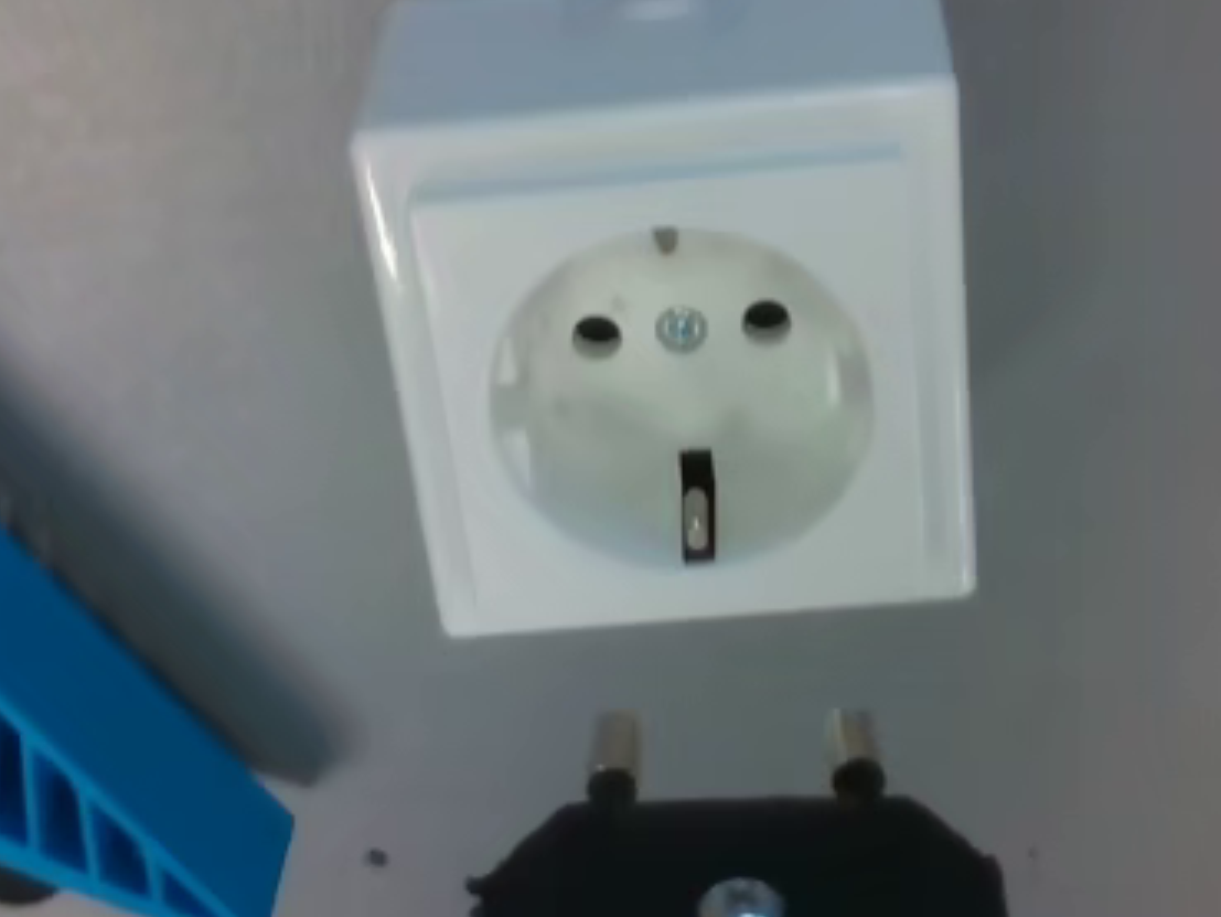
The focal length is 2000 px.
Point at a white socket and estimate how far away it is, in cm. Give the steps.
Location: (663, 193)
Edge pixels: (384, 315), (958, 267)
Size in the image = √((958 − 384)² + (315 − 267)²) = 576 px
Real size ≈ 5.7 cm
Depth = focal length × real size / size in the image = 2000 × 5.7 / 576 = 19.8 cm
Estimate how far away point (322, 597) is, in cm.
27.2
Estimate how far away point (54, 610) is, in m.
0.260
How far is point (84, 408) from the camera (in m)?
0.257
